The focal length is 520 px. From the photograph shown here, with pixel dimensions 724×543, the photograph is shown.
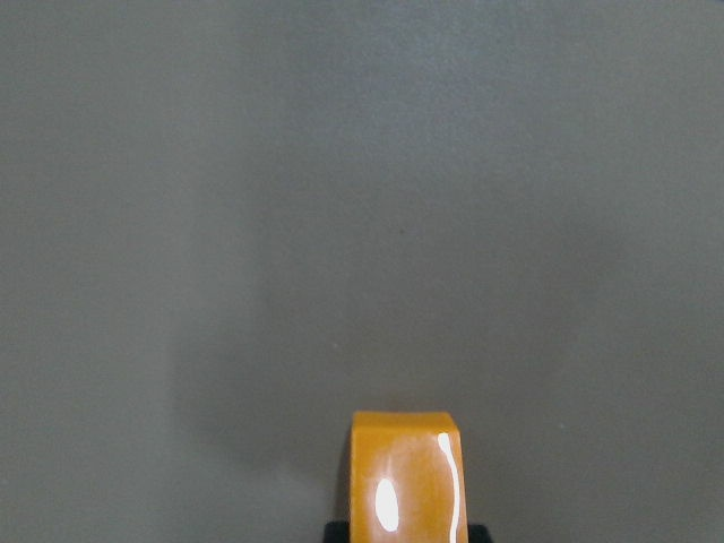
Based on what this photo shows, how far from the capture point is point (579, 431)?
17.7 centimetres

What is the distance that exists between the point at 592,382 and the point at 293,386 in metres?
0.10

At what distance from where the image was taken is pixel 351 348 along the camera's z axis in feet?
0.58

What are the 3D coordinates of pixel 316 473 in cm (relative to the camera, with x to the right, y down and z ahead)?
(-1.6, 6.9, 17.7)

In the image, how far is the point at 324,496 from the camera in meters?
0.18

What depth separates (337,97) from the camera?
180mm

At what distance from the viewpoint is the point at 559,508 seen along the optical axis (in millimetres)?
177

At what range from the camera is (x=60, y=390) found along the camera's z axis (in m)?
0.18

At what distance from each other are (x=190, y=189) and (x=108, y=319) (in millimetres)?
52

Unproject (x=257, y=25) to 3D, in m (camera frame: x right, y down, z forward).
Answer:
(-0.037, -0.084, 0.180)

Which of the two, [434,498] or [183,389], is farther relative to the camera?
[183,389]

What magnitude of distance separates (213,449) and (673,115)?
0.19 meters

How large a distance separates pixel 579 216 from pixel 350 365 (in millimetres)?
93

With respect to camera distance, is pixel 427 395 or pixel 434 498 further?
pixel 427 395

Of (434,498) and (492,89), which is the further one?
(492,89)

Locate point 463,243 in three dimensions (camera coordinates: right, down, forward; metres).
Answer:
(0.034, -0.009, 0.179)

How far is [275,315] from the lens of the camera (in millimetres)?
178

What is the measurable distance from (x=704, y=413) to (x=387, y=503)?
11.6 centimetres

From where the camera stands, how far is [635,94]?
0.589 feet

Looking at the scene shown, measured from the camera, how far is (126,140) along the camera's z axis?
17.9cm

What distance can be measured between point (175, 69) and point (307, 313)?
0.10 m
